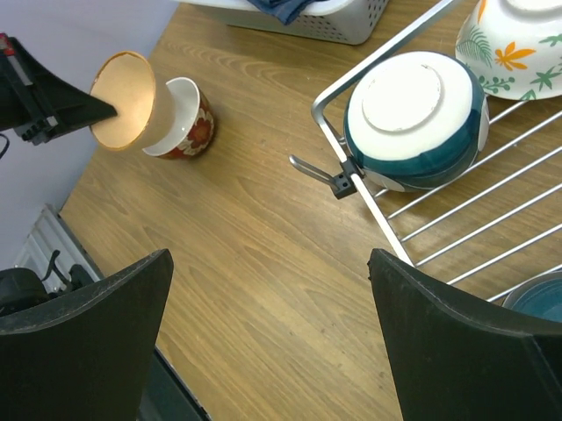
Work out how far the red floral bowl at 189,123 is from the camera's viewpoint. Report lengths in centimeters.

That's 44.0 cm.

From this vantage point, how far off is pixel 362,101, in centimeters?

Its depth is about 26.9 cm.

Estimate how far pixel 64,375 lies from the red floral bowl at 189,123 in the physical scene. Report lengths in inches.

Close to 15.7 in.

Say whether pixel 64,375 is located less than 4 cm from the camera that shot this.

No

